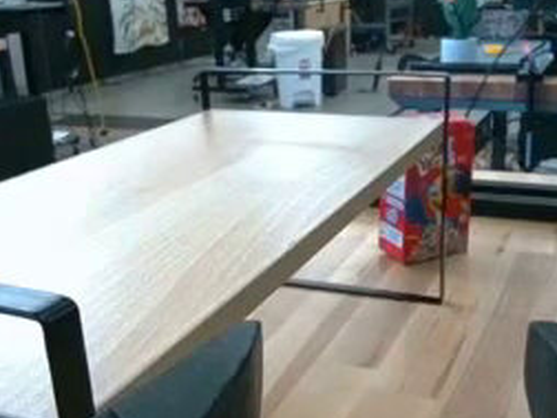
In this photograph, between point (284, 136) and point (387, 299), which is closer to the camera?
point (284, 136)

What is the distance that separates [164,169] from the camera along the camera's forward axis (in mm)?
419

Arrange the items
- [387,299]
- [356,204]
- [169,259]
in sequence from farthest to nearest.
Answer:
1. [387,299]
2. [356,204]
3. [169,259]

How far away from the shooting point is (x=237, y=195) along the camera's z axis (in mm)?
359

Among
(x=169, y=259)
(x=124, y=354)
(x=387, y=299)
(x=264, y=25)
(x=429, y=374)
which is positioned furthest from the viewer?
(x=264, y=25)

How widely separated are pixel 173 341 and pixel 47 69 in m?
3.67

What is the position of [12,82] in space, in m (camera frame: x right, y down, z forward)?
(-1.193, -0.566, 3.353)

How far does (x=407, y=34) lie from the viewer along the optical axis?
4212 mm

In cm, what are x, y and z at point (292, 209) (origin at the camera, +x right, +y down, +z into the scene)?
(0.7, 0.0, 33.5)

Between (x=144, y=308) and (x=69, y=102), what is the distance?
3.88m

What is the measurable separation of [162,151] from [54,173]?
0.07 m

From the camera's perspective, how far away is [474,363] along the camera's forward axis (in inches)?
18.38

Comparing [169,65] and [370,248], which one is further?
[169,65]

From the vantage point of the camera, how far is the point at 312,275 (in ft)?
2.06

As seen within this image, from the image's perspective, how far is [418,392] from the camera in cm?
44.0

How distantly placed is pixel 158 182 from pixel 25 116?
6.659 feet

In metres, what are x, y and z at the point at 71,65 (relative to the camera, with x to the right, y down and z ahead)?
(-1.045, -0.731, 3.777)

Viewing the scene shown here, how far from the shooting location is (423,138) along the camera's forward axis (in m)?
0.47

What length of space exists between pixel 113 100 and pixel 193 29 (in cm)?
63.1

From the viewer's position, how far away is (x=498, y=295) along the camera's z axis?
0.56m

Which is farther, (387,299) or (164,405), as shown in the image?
(387,299)

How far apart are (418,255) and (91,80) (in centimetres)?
365.3

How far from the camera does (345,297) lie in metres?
0.58
